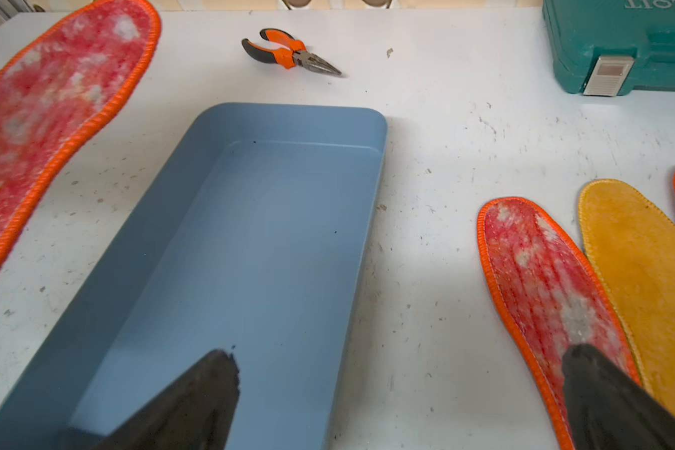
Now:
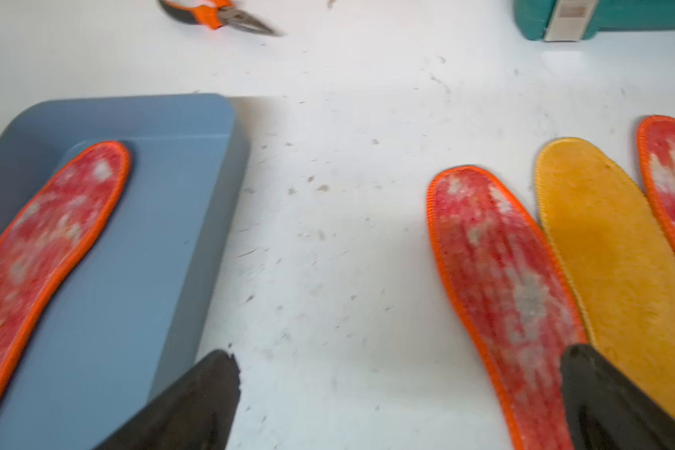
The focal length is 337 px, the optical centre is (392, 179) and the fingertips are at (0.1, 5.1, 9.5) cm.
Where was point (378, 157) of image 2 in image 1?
[431, 184]
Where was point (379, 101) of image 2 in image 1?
[432, 136]
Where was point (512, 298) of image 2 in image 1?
[560, 318]
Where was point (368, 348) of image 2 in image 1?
[423, 354]
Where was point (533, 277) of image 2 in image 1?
[579, 300]
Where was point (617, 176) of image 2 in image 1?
[656, 216]
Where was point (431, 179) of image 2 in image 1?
[481, 207]
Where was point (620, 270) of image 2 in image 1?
[664, 301]
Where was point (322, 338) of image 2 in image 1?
[380, 341]
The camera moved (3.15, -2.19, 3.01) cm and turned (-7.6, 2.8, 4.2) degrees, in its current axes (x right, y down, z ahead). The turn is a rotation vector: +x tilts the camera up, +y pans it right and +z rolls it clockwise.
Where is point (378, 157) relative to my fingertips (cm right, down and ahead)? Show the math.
Same point in image 1: (431, 184)
Lens distortion: small
Corrected for the turn = (431, 184) rotated by (7.6, -2.8, -4.2) degrees = (413, 137)
Parallax in x = 413 - 378 = 35 px
Pixels from centre = 413 - 392 = 21 px
Depth = (focal length × move right - pixels from centre × move ahead) / parallax = (337 × 3.15 - 21 × 3.01) / 35 = (1061.55 - 63.21) / 35 = 998.34 / 35 = 28.5 cm
Right of the camera ≈ -1.2 cm
Down from the camera ≈ -1.7 cm
Offset = (right, down, depth) - fingertips = (-1.2, -1.7, 28.5) - (0.1, 5.1, 9.5) = (-1.3, -6.8, 19.0) cm
Between the fingers? no
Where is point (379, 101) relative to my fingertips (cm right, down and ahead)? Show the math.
Same point in image 1: (432, 136)
Lens distortion: small
Corrected for the turn = (432, 136) rotated by (7.6, -2.8, -4.2) degrees = (411, 88)
Parallax in x = 411 - 379 = 32 px
Pixels from centre = 411 - 392 = 19 px
Depth = (focal length × move right - pixels from centre × move ahead) / parallax = (337 × 3.15 - 19 × 3.01) / 32 = (1061.55 - 57.19) / 32 = 1004.36 / 32 = 31.4 cm
Right of the camera ≈ -1.2 cm
Down from the camera ≈ -6.7 cm
Offset = (right, down, depth) - fingertips = (-1.2, -6.7, 31.4) - (0.1, 5.1, 9.5) = (-1.3, -11.8, 21.9) cm
Between the fingers? no
